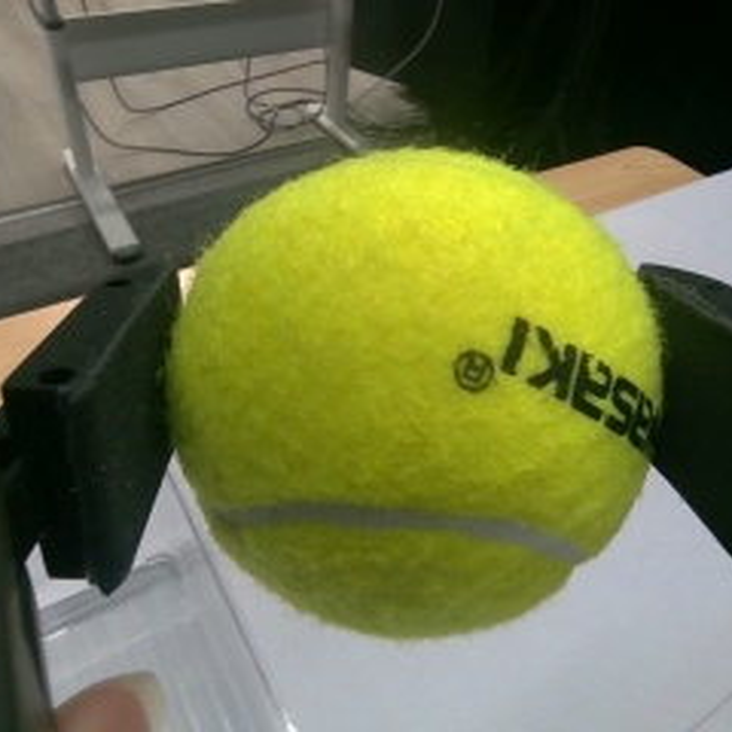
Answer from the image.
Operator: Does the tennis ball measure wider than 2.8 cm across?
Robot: yes
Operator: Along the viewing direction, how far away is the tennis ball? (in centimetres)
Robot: 7.8 cm
